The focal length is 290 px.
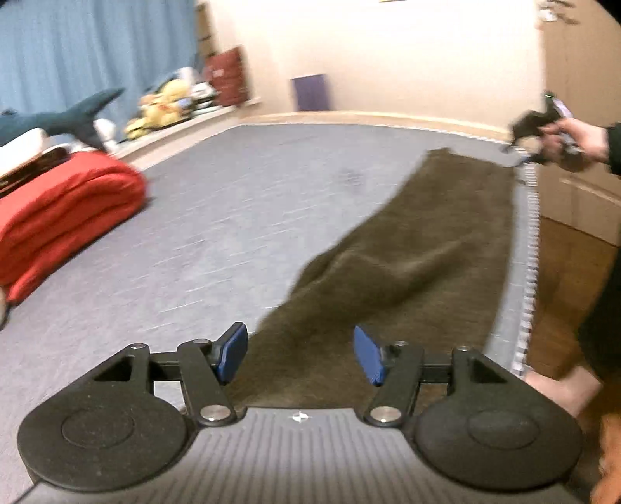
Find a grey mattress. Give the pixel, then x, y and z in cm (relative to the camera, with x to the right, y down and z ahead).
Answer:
[241, 217], at (-11.9, -8.6, 55.4)

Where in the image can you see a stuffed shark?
(58,120)

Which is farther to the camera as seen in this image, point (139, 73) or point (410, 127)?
point (139, 73)

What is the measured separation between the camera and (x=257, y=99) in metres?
1.425

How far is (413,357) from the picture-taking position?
0.090 m

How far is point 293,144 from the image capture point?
92.5cm

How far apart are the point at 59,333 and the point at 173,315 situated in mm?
262

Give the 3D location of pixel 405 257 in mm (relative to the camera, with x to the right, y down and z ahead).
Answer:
(138, -6, 371)

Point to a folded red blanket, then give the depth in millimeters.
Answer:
(66, 209), 531 millimeters

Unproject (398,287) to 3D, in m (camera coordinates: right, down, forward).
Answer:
(0.106, 0.028, 0.304)

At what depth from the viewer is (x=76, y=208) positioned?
1.826 feet

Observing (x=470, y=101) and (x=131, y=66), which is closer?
(x=470, y=101)

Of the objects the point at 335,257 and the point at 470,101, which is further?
the point at 470,101

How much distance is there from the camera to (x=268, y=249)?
0.448m

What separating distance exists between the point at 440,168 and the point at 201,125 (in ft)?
3.841

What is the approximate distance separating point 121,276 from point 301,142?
0.707 meters

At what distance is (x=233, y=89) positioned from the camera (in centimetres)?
129.5

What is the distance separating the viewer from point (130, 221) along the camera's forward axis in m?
0.685

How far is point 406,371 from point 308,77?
1501mm

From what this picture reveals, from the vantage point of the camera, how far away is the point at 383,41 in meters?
1.024
